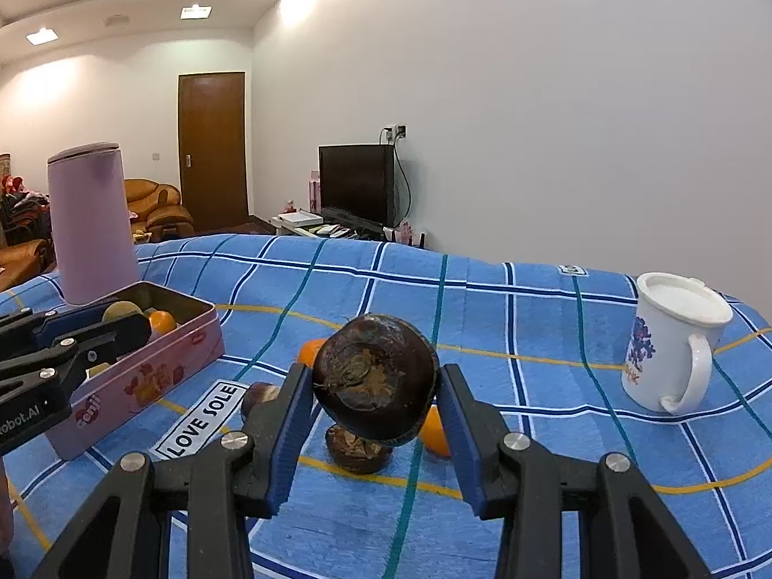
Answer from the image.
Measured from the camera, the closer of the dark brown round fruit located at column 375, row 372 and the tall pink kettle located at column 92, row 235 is the dark brown round fruit.
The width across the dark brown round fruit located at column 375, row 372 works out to 41 millimeters.
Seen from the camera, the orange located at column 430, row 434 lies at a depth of 204 millimeters.
